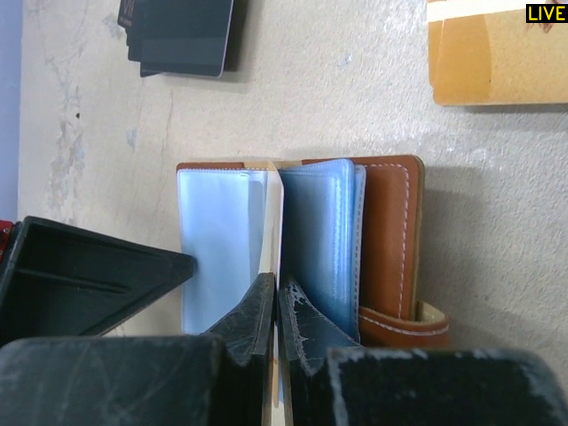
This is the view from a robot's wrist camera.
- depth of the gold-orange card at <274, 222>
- 14.1 centimetres.
